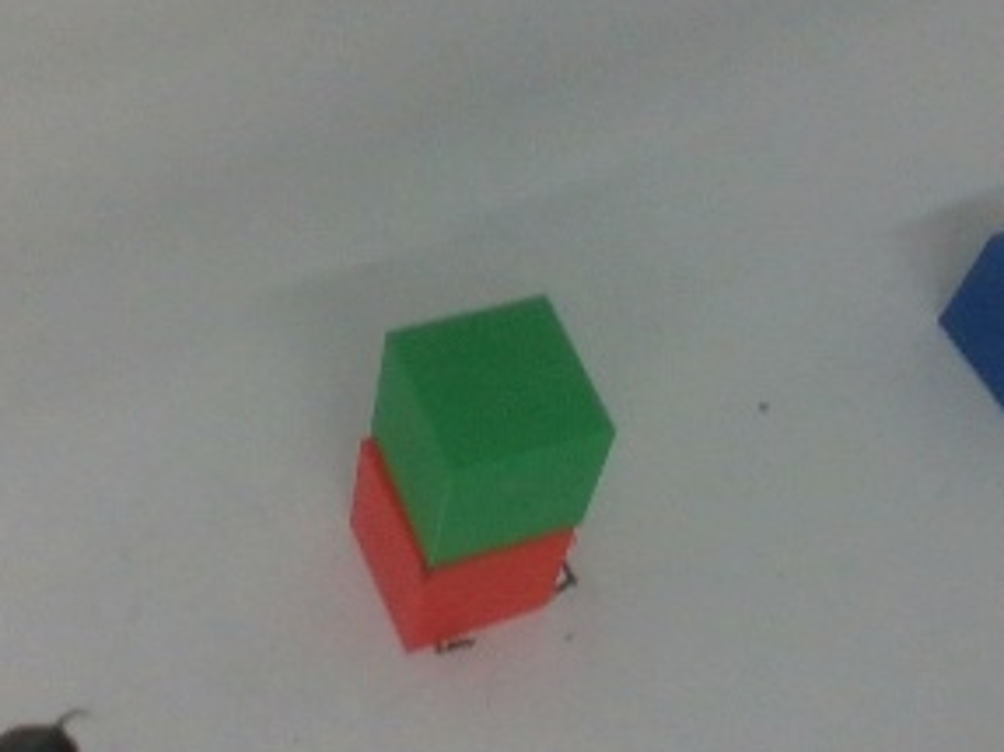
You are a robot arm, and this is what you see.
If someone viewed this photo upside down, would the green cube at x=491, y=424 look lower than the red cube at x=491, y=585 to them?
Yes.
Trimming the picture strip by strip from its bottom, does the green cube at x=491, y=424 survive longer than the red cube at x=491, y=585?
Yes.
